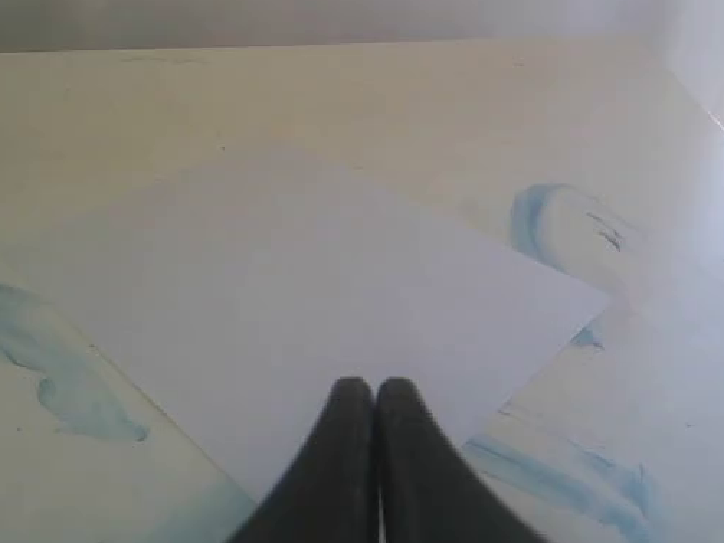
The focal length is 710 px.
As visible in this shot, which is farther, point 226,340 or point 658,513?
point 226,340

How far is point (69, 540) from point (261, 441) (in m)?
0.08

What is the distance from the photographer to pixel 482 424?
32.3 cm

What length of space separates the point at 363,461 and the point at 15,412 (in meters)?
0.29

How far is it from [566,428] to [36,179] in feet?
1.29

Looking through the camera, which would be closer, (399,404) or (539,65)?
(399,404)

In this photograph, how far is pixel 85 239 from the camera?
1.452 ft

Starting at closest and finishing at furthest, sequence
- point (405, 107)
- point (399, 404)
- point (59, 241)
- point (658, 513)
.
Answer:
point (399, 404) < point (658, 513) < point (59, 241) < point (405, 107)

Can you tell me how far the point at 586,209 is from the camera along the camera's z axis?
1.505 feet

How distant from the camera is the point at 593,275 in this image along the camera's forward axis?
1.333 feet

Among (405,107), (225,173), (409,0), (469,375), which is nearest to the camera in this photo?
(469,375)

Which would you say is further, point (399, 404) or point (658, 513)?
point (658, 513)

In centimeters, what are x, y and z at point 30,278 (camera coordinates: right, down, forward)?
(-19.0, 0.4, 41.1)

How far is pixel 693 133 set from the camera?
21.38 inches

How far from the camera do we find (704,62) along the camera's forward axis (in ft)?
2.59

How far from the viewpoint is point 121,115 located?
584 mm

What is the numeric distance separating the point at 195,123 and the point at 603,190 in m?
0.32

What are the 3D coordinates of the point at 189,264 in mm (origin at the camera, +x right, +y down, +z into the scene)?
(-102, -4, 421)

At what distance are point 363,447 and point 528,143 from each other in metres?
0.47

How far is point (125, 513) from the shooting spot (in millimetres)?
290

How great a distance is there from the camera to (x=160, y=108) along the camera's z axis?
0.59 metres

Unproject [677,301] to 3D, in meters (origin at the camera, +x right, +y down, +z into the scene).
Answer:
(0.171, 0.016, 0.388)

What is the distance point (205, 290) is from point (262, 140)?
0.605ft
